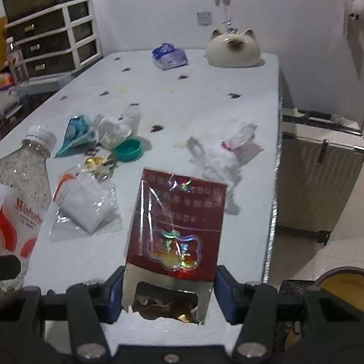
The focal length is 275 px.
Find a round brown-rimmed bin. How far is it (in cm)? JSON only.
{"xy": [355, 297], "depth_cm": 56.1}
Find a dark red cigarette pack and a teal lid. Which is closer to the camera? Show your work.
Dark red cigarette pack: pixel (177, 229), depth ≈ 13.6 cm
Teal lid: pixel (129, 150), depth ≈ 50.9 cm
Comparison: 13.6 < 50.9
Closer to the camera: dark red cigarette pack
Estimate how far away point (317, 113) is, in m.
0.933
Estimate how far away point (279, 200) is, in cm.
108.4
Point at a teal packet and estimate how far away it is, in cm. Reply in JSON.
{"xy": [77, 133], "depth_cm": 51.7}
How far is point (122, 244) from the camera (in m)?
0.370
